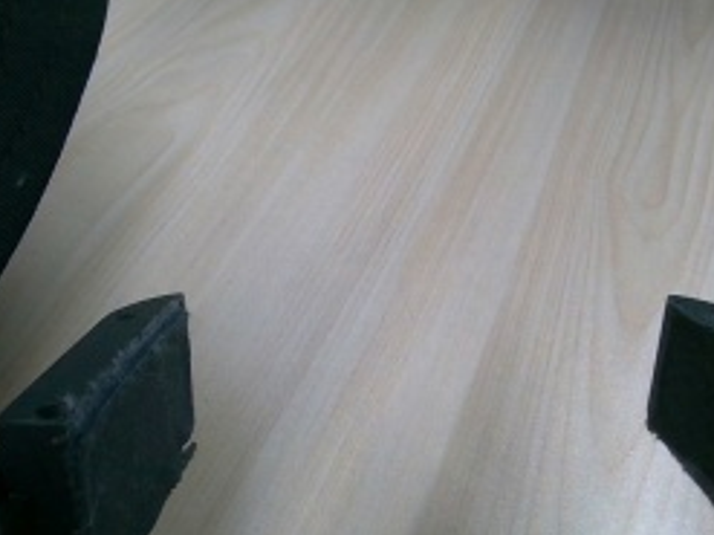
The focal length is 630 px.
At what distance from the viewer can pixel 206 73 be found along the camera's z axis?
0.246m

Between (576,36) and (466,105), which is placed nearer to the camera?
(466,105)

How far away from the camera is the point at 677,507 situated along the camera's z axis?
145 millimetres

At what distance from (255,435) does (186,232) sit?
2.84 inches

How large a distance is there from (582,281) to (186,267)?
11.8 cm

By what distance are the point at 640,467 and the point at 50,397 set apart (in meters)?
0.138

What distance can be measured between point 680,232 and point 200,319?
152mm

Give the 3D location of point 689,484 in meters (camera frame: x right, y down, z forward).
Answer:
(0.081, 0.053, 0.149)

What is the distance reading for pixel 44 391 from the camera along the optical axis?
6.9cm

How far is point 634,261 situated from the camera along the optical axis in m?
0.192

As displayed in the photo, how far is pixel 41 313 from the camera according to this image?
17.7 centimetres

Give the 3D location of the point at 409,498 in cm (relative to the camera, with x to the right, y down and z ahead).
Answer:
(1.2, 5.5, 14.6)

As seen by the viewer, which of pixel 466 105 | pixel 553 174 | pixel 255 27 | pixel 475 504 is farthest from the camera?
pixel 255 27

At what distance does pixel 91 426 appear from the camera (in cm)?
6.6

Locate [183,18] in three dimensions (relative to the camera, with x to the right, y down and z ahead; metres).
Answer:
(-0.073, -0.105, 0.270)

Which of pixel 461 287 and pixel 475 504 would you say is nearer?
pixel 475 504

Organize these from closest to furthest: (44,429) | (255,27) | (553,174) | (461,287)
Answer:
(44,429), (461,287), (553,174), (255,27)

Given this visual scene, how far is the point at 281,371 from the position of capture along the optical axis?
16.7 centimetres

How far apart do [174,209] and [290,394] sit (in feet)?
0.252

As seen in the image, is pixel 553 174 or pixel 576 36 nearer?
pixel 553 174

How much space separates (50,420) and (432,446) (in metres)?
0.107

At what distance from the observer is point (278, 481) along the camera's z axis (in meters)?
0.149

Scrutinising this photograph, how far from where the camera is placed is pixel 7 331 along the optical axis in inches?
6.83
